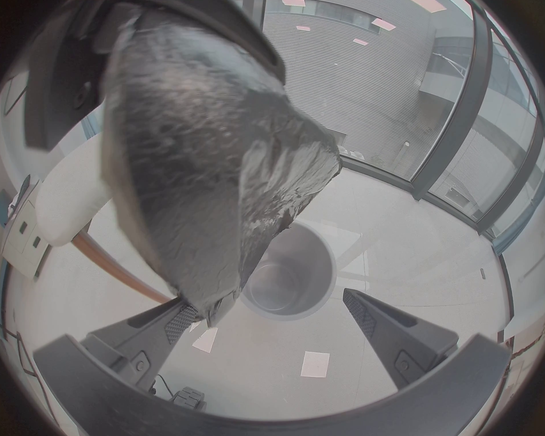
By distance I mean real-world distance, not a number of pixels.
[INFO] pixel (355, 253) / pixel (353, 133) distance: 32.4 inches.
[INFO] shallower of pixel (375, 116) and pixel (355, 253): Pixel (355, 253).
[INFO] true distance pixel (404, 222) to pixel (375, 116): 28.0 inches.
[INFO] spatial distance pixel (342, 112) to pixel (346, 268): 37.3 inches.
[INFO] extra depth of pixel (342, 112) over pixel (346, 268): 11.4 inches.
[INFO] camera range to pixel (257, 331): 14.7 inches.
